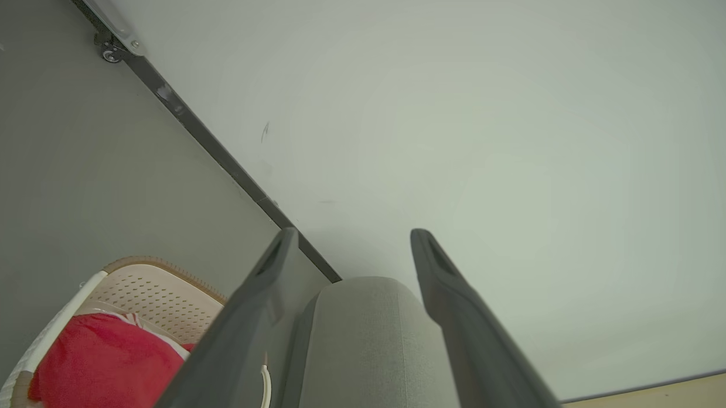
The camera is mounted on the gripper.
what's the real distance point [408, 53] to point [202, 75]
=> 49.2 cm
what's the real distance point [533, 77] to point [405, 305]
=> 62.0 cm
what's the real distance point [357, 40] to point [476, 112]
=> 33.5 cm
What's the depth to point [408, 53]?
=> 65.8 cm
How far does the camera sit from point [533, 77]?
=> 66.8 cm
